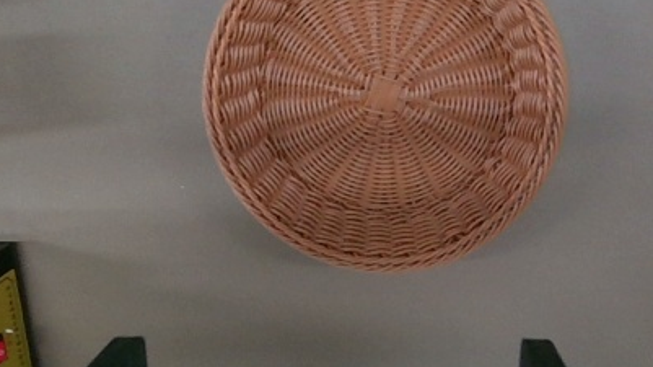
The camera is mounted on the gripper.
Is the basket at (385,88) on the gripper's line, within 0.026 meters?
no
